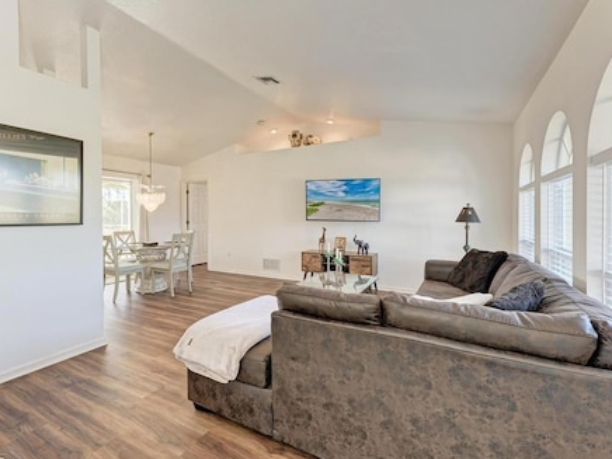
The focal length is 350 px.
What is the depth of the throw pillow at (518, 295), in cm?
184.5
